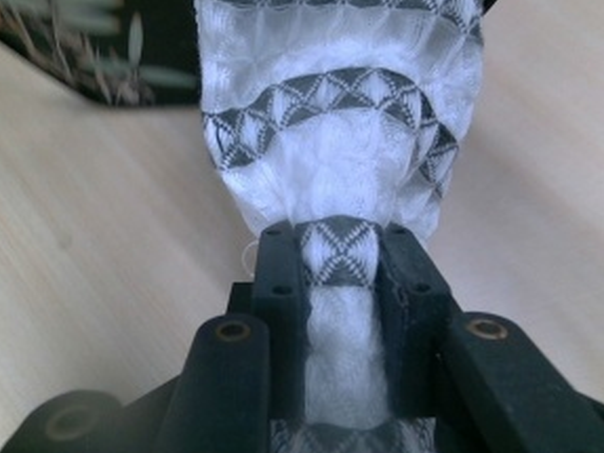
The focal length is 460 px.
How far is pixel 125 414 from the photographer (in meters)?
0.06

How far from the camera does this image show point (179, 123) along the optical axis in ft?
0.59

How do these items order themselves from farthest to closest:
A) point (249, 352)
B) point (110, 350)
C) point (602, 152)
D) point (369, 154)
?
1. point (602, 152)
2. point (110, 350)
3. point (369, 154)
4. point (249, 352)

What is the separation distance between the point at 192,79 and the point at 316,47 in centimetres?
7.4

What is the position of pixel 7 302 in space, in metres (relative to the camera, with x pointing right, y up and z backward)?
(-0.104, -0.027, -0.159)

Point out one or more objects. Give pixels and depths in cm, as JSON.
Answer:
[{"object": "cloth", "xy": [341, 95], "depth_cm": 10.0}, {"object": "pouch", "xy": [57, 43], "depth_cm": 14.9}]

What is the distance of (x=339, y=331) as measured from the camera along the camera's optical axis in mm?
84

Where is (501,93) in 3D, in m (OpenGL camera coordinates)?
(0.081, 0.054, -0.186)

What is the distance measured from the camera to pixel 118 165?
17.6 centimetres

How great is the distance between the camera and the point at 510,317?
158mm

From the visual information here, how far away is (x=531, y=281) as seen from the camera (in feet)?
0.53

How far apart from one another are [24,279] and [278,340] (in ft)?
0.42

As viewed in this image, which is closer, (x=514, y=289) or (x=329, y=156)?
(x=329, y=156)

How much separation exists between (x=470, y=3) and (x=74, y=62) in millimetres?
128

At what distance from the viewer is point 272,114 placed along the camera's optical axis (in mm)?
104

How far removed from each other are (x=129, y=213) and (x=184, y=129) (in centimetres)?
4.0

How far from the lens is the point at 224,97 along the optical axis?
0.11 metres

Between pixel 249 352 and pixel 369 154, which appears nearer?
pixel 249 352
